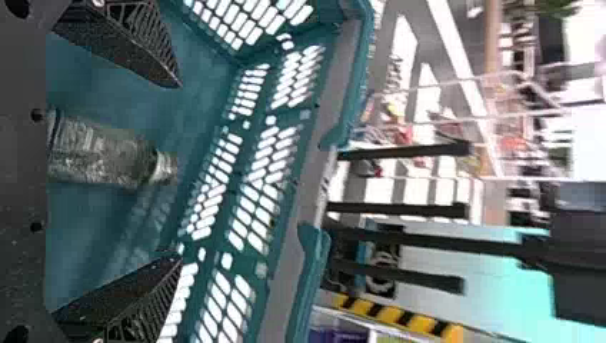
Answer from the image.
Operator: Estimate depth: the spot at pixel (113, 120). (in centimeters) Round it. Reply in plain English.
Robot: Its depth is about 36cm.
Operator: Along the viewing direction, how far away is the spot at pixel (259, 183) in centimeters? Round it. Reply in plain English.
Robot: About 35cm.
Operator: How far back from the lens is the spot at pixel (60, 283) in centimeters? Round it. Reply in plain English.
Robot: I'd estimate 32cm.
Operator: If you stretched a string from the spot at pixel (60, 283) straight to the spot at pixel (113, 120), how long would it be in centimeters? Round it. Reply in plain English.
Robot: Close to 18cm.
